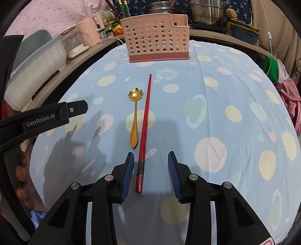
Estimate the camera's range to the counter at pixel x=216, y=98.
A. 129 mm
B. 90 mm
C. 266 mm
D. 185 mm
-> D
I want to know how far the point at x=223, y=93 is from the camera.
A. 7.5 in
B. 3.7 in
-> A
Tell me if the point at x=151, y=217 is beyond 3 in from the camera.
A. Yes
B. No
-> A
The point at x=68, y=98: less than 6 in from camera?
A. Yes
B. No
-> B
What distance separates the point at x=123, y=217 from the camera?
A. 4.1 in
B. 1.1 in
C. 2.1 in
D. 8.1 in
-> A
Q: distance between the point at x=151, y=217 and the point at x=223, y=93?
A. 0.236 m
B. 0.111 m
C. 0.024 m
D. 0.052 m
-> A
